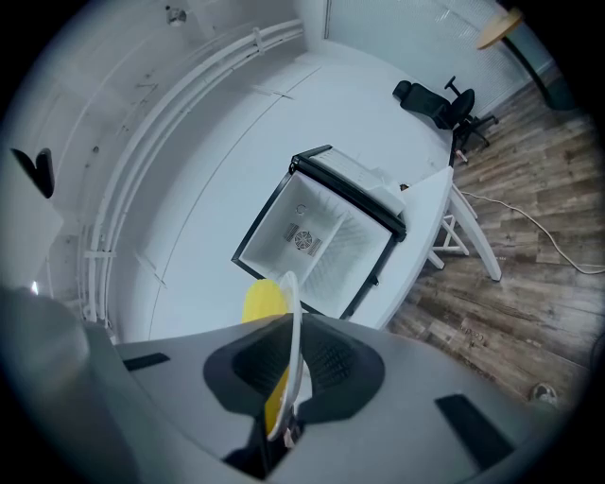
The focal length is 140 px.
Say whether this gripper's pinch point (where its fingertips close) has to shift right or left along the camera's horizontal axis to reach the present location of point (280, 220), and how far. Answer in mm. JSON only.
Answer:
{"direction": "left", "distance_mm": 82}

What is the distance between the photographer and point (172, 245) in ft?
3.891

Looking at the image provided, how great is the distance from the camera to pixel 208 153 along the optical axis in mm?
1198

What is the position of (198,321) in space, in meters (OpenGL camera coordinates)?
(-1.021, -0.812, -1.152)

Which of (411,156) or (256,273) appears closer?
(256,273)

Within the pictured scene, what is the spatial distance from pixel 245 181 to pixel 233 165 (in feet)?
0.729

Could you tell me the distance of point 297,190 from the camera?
58.8cm

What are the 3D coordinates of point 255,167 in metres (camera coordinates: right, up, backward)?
(-0.397, 0.673, -1.190)

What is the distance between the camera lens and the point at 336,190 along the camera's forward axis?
46.9 cm

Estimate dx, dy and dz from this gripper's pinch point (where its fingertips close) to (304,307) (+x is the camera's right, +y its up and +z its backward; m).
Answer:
(0.026, -0.173, -0.356)

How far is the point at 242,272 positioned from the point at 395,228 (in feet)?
3.763

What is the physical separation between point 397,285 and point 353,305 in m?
0.174

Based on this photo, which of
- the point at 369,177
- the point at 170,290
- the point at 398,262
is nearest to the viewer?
the point at 398,262

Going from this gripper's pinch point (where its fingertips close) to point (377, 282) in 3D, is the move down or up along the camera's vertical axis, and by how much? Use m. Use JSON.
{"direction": "down", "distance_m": 0.082}

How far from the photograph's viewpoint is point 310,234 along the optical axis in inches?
26.76

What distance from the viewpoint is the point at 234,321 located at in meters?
1.151

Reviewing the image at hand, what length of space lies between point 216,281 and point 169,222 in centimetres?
82.4

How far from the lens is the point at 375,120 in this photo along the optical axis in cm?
114.4

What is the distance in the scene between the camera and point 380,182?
63.1 centimetres

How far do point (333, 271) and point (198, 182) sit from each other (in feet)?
4.826

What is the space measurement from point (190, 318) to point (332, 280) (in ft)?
4.893

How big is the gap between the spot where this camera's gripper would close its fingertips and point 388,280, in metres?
0.429

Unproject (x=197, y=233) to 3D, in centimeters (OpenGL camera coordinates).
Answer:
(-96.9, 8.1, -118.9)

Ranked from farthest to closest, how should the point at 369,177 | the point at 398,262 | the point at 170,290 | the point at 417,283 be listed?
1. the point at 170,290
2. the point at 417,283
3. the point at 369,177
4. the point at 398,262

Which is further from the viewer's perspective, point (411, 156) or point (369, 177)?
point (411, 156)

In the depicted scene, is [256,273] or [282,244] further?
[282,244]

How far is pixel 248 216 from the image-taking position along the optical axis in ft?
3.886
